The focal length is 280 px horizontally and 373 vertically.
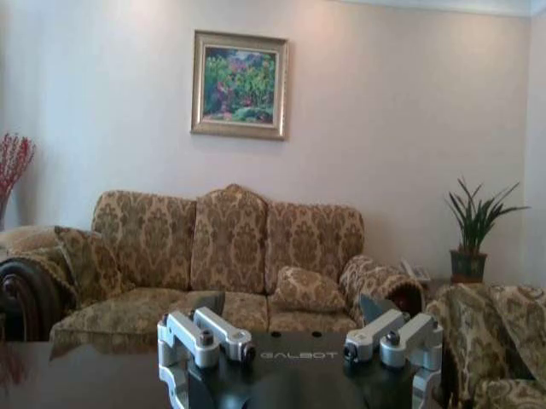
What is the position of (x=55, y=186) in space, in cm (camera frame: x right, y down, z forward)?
(-182.7, -13.7, 229.2)

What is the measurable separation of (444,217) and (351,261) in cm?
102.8

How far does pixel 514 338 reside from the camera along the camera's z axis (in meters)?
1.117

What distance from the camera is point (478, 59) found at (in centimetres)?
245.3

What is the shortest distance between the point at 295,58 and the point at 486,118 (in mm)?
1744

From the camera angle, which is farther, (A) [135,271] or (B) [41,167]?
(B) [41,167]

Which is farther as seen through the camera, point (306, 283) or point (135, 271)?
point (135, 271)

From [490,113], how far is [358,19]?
1339 millimetres

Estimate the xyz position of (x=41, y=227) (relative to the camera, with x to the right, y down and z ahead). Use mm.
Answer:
(-1674, 107, 1970)

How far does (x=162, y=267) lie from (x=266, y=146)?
1.096 metres

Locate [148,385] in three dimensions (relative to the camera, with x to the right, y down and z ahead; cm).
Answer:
(-37.3, 39.1, 80.7)

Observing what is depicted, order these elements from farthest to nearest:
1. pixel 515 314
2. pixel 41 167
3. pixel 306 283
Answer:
pixel 41 167 → pixel 306 283 → pixel 515 314

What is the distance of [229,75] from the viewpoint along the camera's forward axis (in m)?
2.343

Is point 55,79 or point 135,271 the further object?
point 55,79

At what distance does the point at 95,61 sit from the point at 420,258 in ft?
9.935

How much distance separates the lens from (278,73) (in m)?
2.352

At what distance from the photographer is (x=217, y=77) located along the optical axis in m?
2.338

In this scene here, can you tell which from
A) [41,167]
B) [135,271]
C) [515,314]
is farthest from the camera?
[41,167]

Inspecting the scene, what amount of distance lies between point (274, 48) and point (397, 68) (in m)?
1.085

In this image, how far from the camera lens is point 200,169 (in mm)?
2341

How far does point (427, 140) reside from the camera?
241.4cm

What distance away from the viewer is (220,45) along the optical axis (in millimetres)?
2328

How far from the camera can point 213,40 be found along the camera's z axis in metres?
2.322
